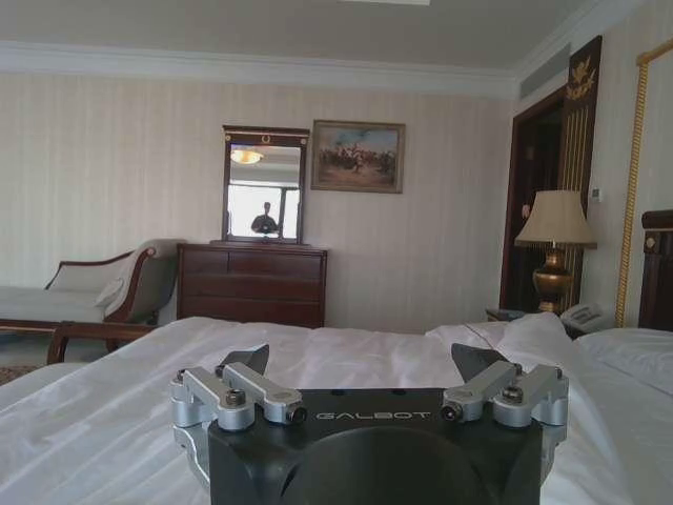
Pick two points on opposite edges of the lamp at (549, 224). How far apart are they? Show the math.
True size: about 56.7 cm
Edge pixels: (538, 191), (569, 285)
Size in the image = sqrt((569 - 538)^2 + (285 - 191)^2) = 99 px
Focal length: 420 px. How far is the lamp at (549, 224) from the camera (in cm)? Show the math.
Distance = focal length * true size / size in the image = 420 * 56.7 / 99 = 240.5 cm
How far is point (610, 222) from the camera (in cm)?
225.6
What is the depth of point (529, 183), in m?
3.484
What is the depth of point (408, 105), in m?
3.614
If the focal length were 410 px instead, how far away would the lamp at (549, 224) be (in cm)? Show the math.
Distance = focal length * true size / size in the image = 410 * 56.7 / 99 = 234.8 cm
